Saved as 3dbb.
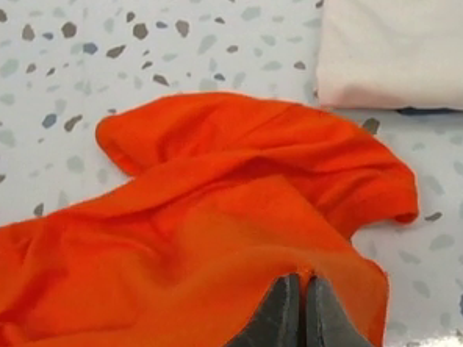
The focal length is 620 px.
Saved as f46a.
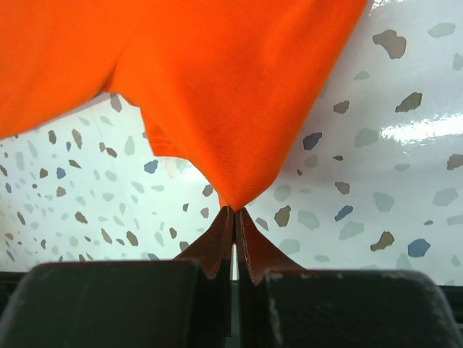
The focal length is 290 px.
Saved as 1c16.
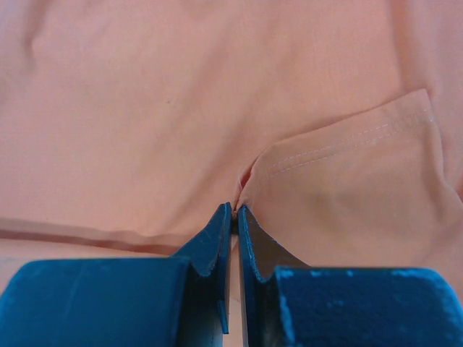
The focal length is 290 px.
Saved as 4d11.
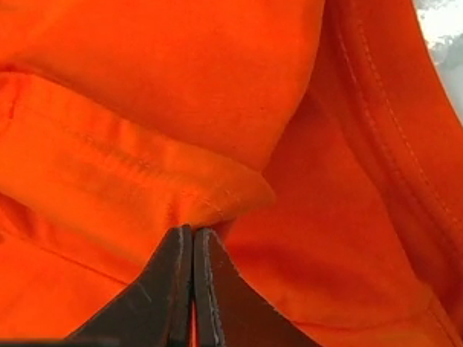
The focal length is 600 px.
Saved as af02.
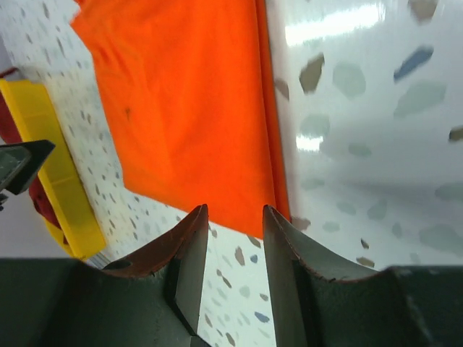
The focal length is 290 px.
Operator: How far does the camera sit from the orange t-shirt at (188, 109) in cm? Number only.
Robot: 19.6
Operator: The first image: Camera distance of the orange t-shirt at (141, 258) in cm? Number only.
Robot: 47.2
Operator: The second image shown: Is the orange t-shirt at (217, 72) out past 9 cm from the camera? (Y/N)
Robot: Y
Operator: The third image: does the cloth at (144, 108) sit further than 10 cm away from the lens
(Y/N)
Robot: Y
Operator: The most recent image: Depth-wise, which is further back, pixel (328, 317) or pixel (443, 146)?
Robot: pixel (443, 146)
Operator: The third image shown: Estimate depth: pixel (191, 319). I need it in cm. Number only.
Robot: 4.5
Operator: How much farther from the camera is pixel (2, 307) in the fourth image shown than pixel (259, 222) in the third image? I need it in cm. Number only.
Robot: 10.8
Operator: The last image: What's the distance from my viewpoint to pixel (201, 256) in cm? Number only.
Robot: 12.2
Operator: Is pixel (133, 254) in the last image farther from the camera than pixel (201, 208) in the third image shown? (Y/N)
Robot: N
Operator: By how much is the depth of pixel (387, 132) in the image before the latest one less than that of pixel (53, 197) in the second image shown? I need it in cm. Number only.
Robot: 11.6
